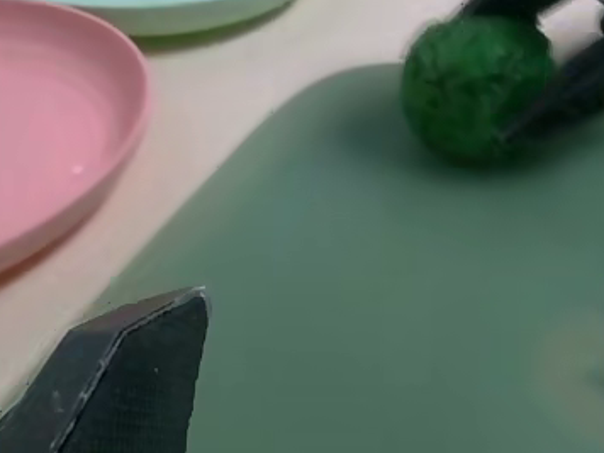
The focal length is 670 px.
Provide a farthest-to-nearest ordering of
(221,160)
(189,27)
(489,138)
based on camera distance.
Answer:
1. (189,27)
2. (221,160)
3. (489,138)

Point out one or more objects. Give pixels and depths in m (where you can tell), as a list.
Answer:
- tray (399, 401)
- green ball (475, 90): 0.228 m

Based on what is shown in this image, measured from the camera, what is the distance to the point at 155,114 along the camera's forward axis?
300 mm

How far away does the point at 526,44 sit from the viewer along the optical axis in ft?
0.763

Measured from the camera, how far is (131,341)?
0.078 m

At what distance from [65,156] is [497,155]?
166mm

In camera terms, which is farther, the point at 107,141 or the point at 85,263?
the point at 107,141

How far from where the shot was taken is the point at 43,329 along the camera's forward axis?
8.40 inches

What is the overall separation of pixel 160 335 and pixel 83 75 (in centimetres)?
25.3

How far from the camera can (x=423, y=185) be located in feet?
0.811

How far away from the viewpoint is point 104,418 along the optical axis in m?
0.069

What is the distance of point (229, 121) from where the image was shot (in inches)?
11.53

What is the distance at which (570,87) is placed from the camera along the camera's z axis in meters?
0.227

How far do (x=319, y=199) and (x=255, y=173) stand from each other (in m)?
0.030

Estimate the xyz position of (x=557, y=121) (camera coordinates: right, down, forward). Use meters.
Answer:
(0.091, -0.038, 0.231)

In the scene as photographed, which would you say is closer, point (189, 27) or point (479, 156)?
point (479, 156)

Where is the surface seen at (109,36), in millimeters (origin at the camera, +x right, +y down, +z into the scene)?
(-84, -84, 310)

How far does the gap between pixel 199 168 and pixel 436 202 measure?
0.094 meters
